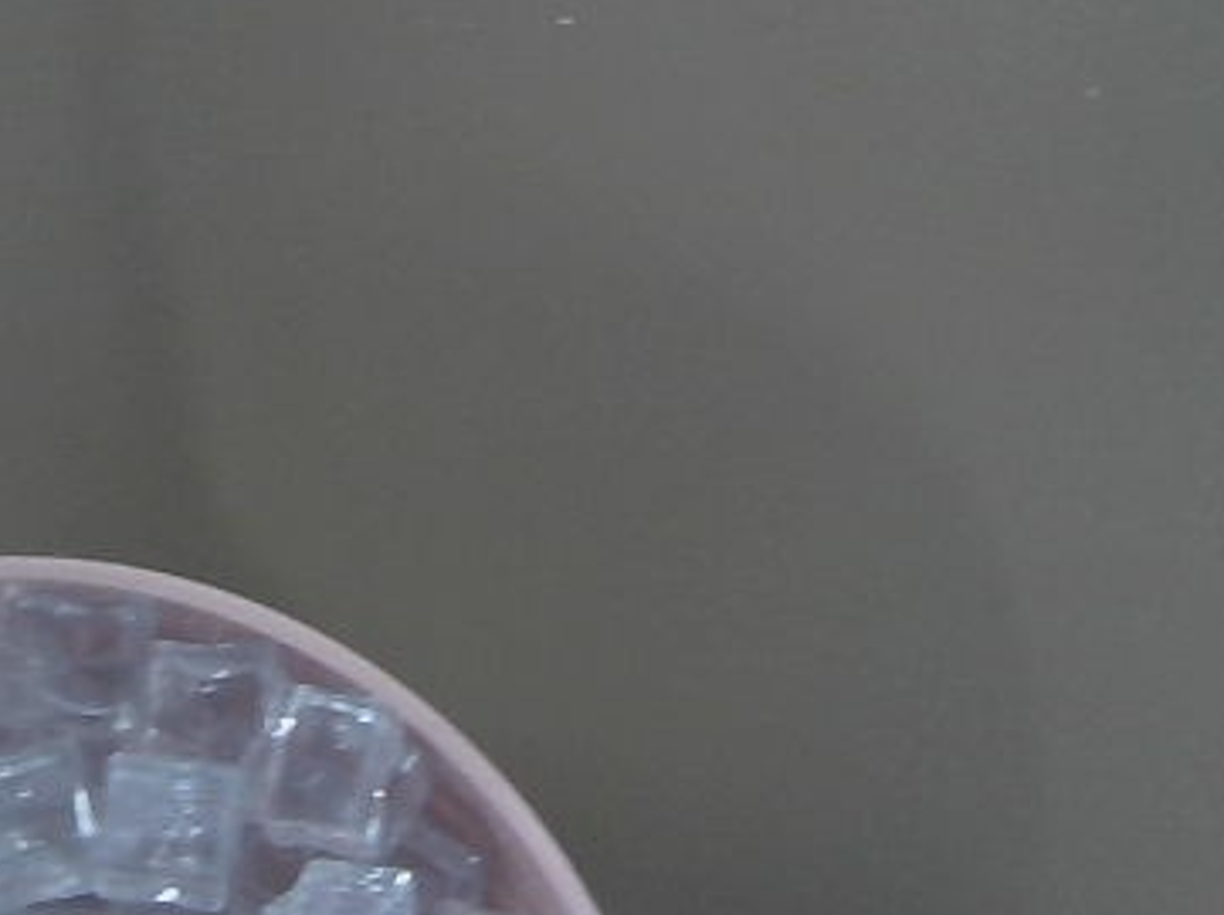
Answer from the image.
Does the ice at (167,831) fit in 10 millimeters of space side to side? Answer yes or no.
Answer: No.
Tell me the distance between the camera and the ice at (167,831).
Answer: Roughly 267 millimeters.
